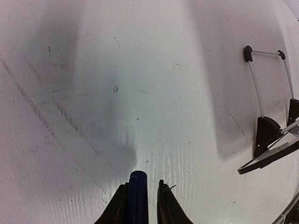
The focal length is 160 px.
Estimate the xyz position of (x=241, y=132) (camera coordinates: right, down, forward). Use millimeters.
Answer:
(122, 30, 177)

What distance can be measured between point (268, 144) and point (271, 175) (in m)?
0.122

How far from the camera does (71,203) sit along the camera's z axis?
106mm

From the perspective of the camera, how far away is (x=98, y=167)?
0.116 metres

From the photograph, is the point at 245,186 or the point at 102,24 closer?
the point at 102,24

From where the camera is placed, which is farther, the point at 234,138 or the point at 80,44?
the point at 234,138

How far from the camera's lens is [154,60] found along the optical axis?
133 mm

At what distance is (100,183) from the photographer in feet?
0.380

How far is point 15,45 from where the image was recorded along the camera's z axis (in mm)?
91

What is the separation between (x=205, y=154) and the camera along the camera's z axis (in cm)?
15.4

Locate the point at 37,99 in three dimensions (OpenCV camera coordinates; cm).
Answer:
(-8.0, -0.7, 9.9)

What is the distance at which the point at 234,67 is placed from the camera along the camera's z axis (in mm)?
174

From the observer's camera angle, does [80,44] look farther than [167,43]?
No

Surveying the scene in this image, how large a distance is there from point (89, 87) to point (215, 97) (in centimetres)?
12.5

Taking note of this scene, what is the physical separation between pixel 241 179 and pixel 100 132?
199 millimetres

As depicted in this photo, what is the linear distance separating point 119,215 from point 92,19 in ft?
0.452

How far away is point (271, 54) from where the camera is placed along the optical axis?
222 mm
